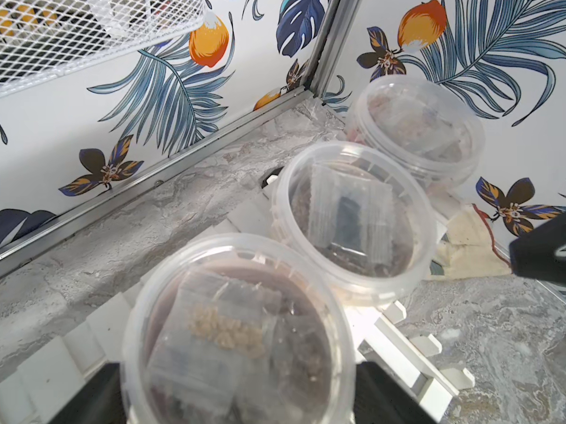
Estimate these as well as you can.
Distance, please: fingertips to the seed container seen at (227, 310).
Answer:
2.0 cm.
